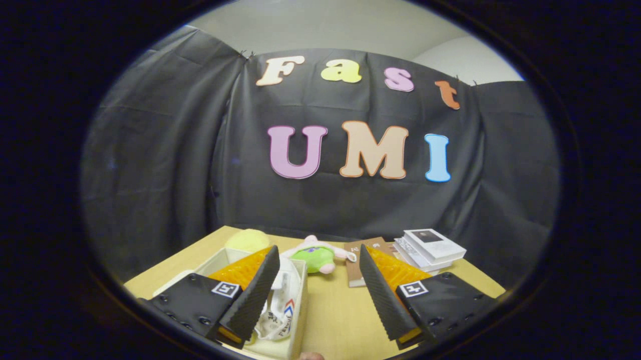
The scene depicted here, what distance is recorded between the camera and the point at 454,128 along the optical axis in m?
0.700

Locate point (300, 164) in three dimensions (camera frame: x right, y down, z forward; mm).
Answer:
(-113, -124, 803)

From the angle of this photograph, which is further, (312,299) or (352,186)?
(352,186)

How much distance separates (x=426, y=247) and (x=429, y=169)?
52.2cm

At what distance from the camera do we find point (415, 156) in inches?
29.83

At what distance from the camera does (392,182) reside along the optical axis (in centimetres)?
78.7

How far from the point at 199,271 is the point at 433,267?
61.2 cm

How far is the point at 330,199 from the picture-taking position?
2.697 feet

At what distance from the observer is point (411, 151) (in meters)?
0.756

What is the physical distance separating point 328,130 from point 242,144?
1.521 feet

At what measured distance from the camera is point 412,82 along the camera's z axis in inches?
26.87

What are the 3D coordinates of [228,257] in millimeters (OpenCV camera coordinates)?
(-216, 188, 297)

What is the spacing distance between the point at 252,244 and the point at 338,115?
750mm

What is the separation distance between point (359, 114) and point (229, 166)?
0.763 meters

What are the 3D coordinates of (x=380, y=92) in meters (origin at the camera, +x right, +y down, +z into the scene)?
(0.318, -0.595, 0.719)

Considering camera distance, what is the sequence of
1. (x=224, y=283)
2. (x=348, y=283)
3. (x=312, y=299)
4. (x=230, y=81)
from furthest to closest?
1. (x=230, y=81)
2. (x=348, y=283)
3. (x=312, y=299)
4. (x=224, y=283)

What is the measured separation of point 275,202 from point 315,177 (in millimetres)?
262

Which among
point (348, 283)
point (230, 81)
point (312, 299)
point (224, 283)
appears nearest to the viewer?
point (224, 283)

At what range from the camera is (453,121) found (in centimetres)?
69.3

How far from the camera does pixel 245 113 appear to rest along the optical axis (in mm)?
744

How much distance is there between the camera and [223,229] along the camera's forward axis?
667 mm

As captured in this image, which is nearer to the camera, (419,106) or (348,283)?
(348,283)

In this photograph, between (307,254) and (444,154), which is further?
(444,154)
